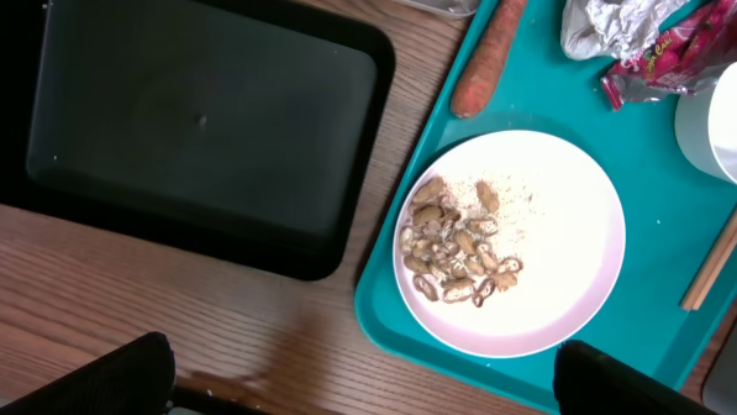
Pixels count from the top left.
- How much distance lies between the spot at pixel x=274, y=157 and the spot at pixel x=229, y=213, point to point, in centimetres? Leave out the unit.
= 5.8
- What distance separates the spot at pixel x=467, y=362 from the camera, in centimetres? Leave out the unit.
= 35.2
- Would you say the spot at pixel x=164, y=61 sits under 40 cm away from the camera? Answer yes or no.
= Yes
